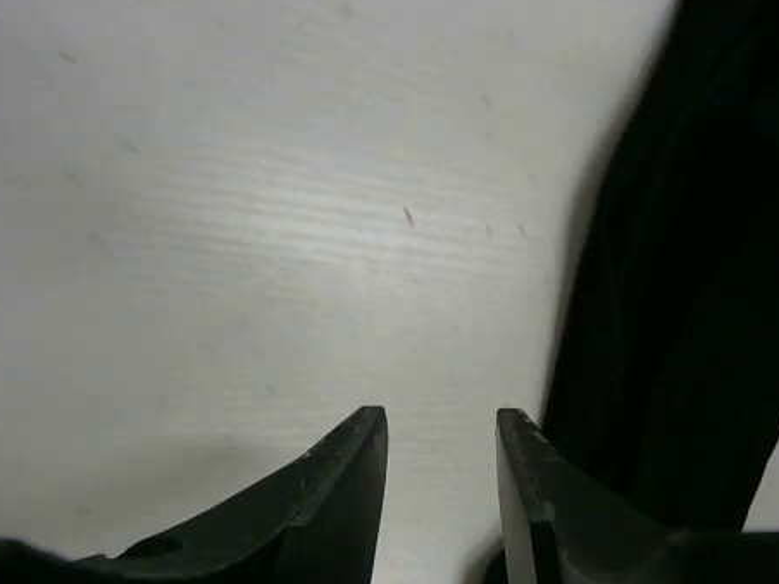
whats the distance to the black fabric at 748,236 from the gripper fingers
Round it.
Approximately 20cm.

